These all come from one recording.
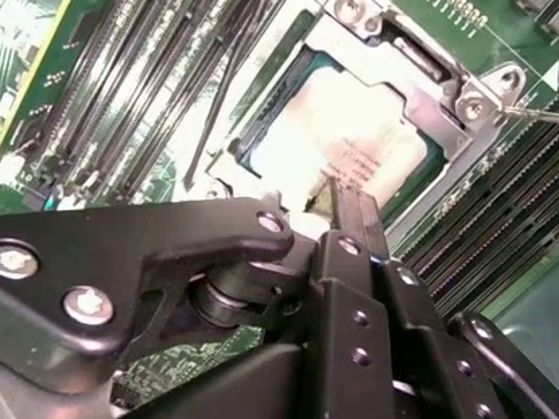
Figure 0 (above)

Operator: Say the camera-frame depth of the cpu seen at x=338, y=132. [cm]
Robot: About 16.2 cm.
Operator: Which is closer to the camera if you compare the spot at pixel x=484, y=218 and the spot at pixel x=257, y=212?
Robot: The spot at pixel x=257, y=212.
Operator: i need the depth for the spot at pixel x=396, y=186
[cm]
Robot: About 16.9 cm.
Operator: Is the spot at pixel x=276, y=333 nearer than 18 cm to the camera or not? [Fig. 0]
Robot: Yes.
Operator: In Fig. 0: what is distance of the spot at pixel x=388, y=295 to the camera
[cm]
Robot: About 11.9 cm.
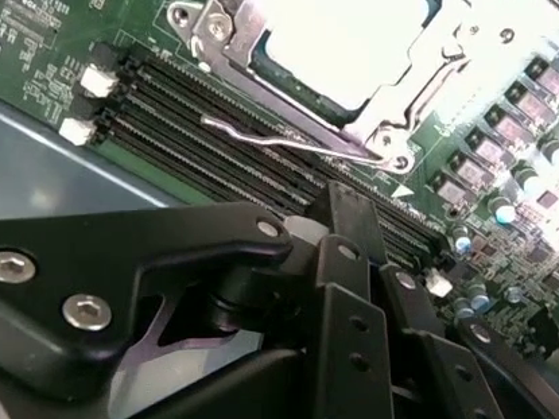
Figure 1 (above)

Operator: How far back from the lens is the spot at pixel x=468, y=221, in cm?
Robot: About 21.8 cm.
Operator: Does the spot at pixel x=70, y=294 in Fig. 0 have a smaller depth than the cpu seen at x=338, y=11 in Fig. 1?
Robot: Yes.
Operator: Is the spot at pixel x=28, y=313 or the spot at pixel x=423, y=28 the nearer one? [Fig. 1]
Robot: The spot at pixel x=28, y=313.
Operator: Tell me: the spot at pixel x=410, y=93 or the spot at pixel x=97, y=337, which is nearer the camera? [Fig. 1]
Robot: The spot at pixel x=97, y=337.
